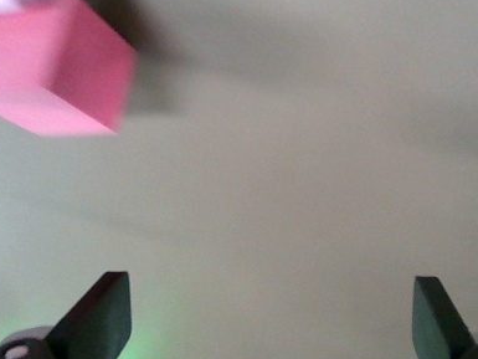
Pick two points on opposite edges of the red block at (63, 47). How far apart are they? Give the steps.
True size ≈ 8.5 cm
Edge pixels: (27, 128), (85, 2)
Size in pixels = √((85 - 27)² + (128 - 2)²) = 139 px
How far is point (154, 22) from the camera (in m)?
0.307
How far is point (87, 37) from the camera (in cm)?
27.6
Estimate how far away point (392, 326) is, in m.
0.395
